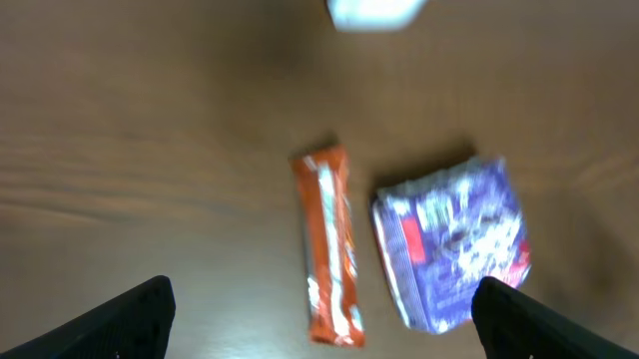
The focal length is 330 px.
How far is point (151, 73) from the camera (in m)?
0.278
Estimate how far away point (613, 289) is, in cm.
39.5
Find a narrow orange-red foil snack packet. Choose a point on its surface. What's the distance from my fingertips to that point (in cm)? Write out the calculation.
Where the fingertips would meet: pixel (318, 294), depth ≈ 9.5 cm
Narrow orange-red foil snack packet: pixel (320, 169), depth ≈ 28.8 cm
Ahead = object depth - fingertip depth = 28.8 - 9.5 = 19.3 cm
Right of the fingertips ≈ 0.0 cm
Down from the fingertips ≈ -4.4 cm
Total distance = √(ahead² + right² + down²) = √(19.3² + 0.0² + (-4.4)²) = 19.8 cm
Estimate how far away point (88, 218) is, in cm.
26.0
